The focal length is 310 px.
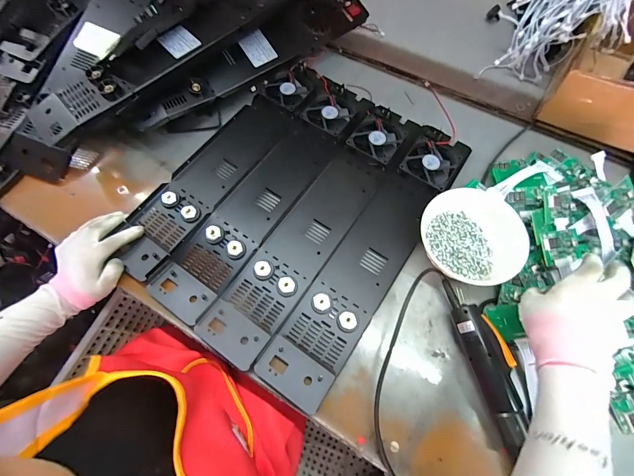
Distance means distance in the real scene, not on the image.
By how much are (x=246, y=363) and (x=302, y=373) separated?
7.4cm

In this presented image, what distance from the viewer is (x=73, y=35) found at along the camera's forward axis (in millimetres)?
556

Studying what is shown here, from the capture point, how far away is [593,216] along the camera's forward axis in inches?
17.79

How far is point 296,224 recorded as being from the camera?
48.7cm

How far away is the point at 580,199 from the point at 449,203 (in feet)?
0.61

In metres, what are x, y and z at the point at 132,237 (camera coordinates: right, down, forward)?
(-0.282, -0.001, 0.467)

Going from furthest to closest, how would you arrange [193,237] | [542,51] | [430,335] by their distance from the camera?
[542,51] > [193,237] > [430,335]

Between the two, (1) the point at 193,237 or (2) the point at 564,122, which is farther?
(2) the point at 564,122

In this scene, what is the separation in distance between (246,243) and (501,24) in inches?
29.80

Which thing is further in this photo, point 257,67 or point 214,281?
point 257,67

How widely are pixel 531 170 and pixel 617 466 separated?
0.40 m

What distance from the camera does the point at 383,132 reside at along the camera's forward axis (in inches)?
21.08

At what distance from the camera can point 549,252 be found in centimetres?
41.1

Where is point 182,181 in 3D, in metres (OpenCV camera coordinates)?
(-0.228, -0.097, 0.519)

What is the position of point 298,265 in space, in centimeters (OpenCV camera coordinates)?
(-2.8, 4.1, 46.0)

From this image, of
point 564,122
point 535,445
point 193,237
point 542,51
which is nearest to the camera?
point 535,445

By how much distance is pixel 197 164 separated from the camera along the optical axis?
53.1cm

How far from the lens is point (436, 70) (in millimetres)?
628

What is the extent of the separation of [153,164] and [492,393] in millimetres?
627

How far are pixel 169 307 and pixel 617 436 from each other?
60.3cm

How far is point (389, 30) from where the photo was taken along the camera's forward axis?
0.76 meters

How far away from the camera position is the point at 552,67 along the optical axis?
626mm

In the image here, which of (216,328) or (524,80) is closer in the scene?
(216,328)
